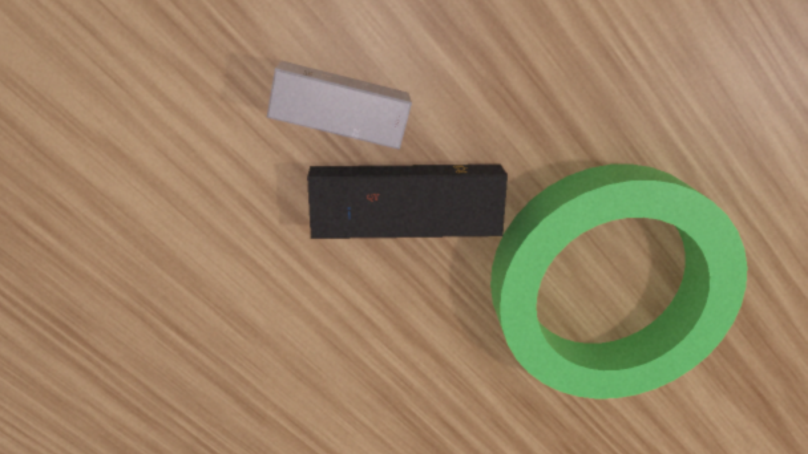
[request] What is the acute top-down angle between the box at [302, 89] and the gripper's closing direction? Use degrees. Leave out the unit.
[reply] 14
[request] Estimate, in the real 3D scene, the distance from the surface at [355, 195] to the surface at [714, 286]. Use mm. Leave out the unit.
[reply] 161
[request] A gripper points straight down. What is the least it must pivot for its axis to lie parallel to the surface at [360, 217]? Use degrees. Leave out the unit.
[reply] 90
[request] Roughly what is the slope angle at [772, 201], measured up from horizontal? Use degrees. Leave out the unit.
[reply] 0
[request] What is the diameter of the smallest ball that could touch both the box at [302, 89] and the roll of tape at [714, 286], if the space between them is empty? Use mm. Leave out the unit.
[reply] 65
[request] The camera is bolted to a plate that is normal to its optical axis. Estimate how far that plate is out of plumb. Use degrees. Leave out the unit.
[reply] 68
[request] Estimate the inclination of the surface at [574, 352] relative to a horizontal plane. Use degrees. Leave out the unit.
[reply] 90
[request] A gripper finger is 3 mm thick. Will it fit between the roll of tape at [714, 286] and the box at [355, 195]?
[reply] Yes.
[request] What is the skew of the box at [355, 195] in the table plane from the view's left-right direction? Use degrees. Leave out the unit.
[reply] 0
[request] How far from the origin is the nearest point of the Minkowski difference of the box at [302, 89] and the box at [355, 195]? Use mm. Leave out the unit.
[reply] 13
